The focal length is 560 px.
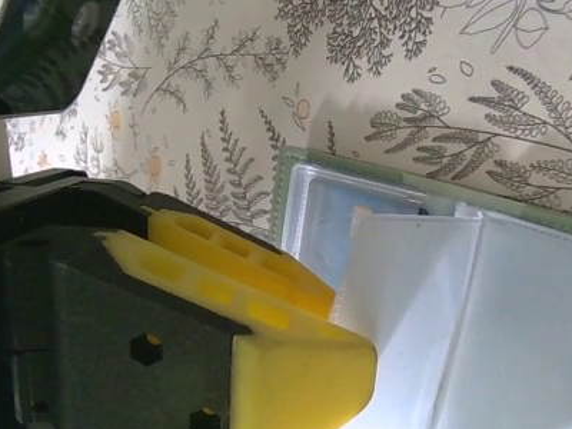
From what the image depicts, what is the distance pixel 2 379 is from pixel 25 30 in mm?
68

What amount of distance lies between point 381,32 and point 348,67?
0.018 metres

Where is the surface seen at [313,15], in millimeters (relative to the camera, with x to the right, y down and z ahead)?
(11, -74, 213)

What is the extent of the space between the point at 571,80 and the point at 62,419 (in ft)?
0.460

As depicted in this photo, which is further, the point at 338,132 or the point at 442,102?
the point at 338,132

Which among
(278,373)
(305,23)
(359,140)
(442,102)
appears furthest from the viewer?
(305,23)

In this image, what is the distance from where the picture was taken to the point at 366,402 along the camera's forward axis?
12.2 centimetres

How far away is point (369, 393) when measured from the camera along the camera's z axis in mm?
122

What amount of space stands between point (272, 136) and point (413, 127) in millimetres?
73

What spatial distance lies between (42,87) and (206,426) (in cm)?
7.9

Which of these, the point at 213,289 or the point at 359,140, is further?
the point at 359,140

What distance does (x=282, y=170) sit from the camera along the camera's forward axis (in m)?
0.229

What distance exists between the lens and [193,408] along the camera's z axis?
0.100m

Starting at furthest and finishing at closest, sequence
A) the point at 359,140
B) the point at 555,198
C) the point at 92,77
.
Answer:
the point at 92,77
the point at 359,140
the point at 555,198

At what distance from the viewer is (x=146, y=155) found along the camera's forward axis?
0.323m

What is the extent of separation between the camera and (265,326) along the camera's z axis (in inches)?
4.21

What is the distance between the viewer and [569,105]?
5.50 inches

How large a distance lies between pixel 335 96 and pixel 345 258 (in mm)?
59

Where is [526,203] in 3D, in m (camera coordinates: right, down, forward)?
(0.065, -0.003, 0.148)

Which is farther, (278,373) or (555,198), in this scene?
(555,198)

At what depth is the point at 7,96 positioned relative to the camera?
0.115 metres

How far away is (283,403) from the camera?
104 millimetres

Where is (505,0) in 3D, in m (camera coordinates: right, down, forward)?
(0.060, -0.058, 0.153)
